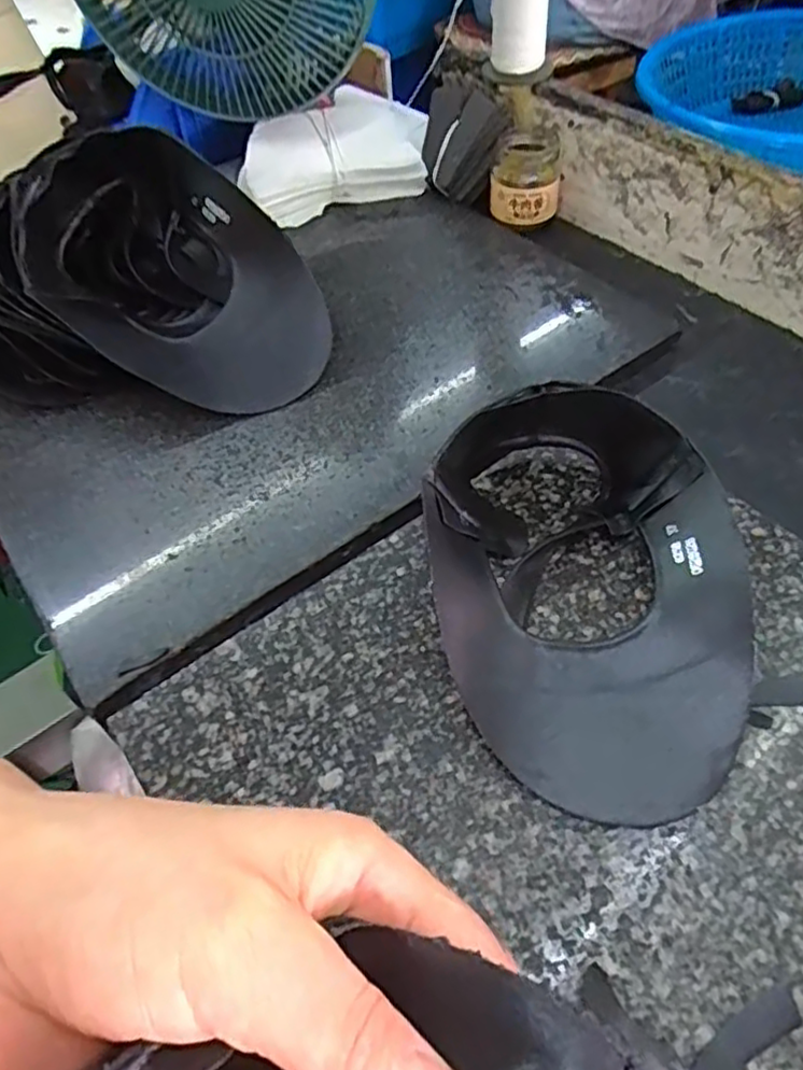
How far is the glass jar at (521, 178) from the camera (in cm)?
61.2
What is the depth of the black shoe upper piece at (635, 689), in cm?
34.9
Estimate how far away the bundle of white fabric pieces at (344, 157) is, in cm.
63.6
